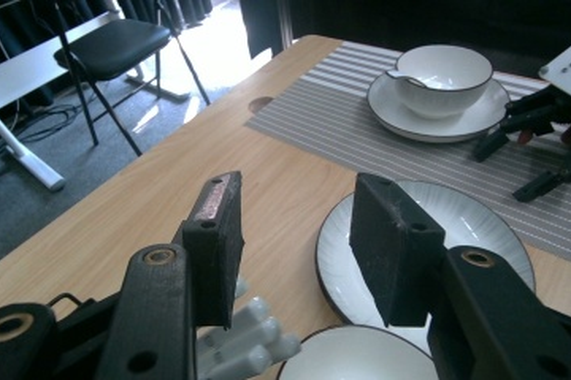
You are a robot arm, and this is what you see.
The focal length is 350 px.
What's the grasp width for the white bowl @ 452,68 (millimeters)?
Probably around 109 millimeters.
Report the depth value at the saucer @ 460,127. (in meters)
It's 0.450 meters away.
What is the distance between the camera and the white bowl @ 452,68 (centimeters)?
Estimated at 46.5 centimeters.
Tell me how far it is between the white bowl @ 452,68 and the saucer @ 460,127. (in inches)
It's about 3.3 inches.
